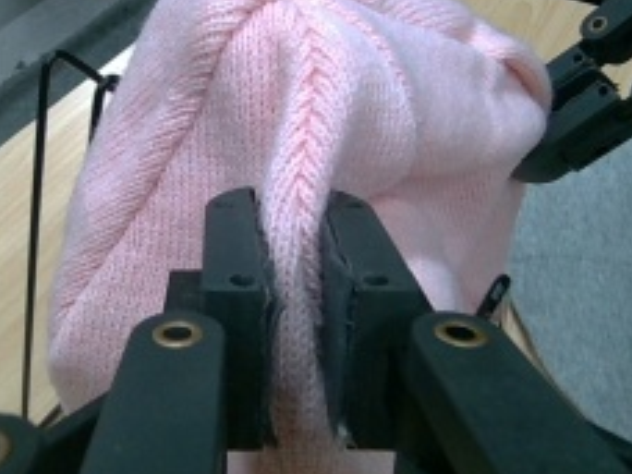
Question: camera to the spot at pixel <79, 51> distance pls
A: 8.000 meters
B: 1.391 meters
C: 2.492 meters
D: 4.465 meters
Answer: B

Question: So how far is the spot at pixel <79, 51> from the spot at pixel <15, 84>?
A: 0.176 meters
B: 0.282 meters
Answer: A

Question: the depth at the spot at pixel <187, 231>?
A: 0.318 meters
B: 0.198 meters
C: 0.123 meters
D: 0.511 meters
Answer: C

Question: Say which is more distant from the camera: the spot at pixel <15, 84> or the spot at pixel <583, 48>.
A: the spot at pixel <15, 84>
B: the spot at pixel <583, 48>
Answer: A

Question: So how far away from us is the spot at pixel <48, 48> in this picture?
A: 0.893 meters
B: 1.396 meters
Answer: B

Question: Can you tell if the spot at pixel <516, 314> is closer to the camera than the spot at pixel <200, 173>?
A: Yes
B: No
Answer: B

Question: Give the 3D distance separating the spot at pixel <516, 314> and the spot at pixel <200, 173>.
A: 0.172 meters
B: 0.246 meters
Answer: B

